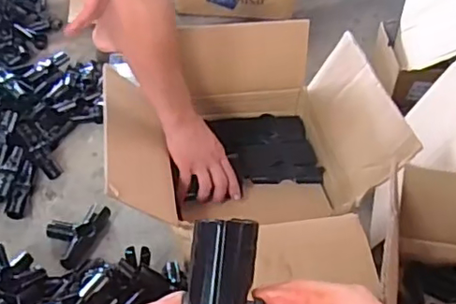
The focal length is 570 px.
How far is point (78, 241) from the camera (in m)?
0.991
